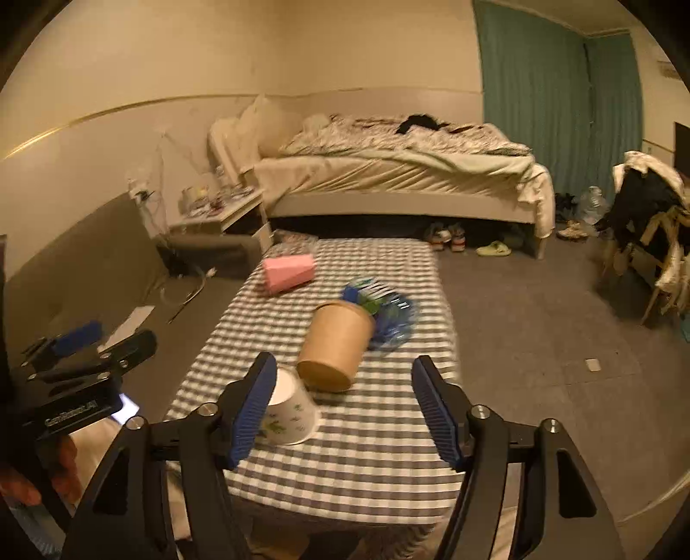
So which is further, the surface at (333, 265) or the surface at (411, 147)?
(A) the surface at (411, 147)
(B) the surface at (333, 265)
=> A
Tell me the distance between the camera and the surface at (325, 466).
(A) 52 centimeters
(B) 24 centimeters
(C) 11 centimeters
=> B
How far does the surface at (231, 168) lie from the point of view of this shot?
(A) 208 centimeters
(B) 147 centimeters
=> B
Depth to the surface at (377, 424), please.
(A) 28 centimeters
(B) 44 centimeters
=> A
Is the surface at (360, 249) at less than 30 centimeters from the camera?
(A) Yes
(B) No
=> B
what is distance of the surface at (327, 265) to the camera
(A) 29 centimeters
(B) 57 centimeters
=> B
